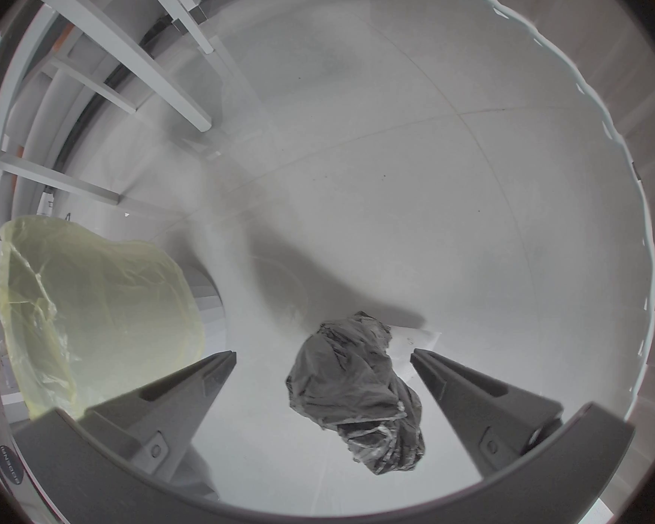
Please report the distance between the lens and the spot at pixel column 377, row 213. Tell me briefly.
Close to 217 mm.
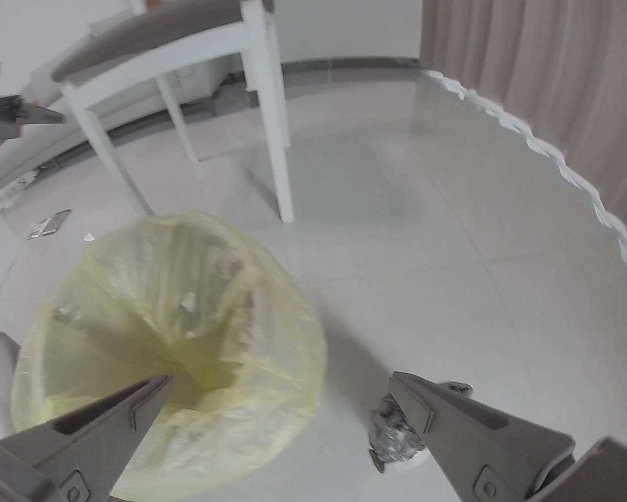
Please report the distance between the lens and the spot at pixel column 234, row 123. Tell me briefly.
Close to 758 mm.
